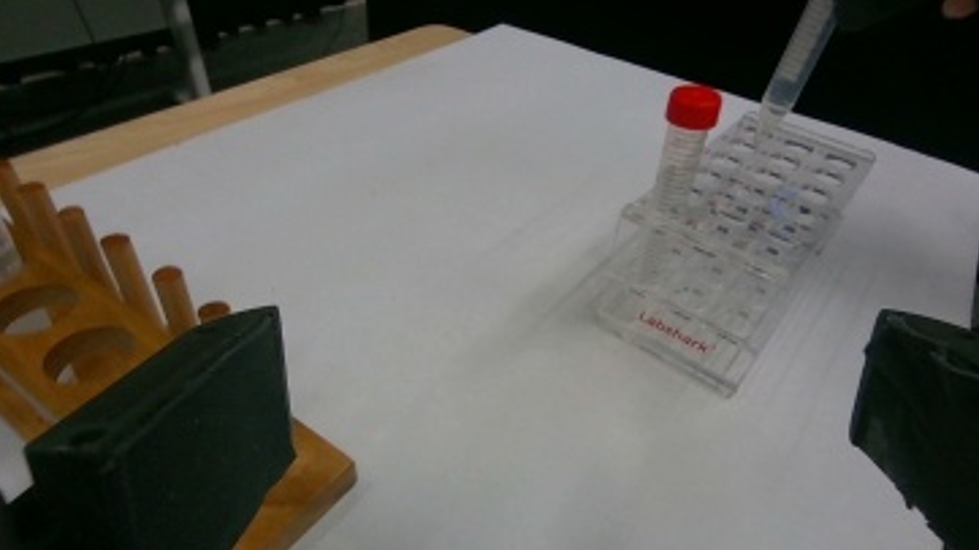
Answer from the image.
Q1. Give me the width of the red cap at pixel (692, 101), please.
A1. roughly 2.0 centimeters

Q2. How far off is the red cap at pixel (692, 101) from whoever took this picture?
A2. Somewhere near 23.0 centimeters.

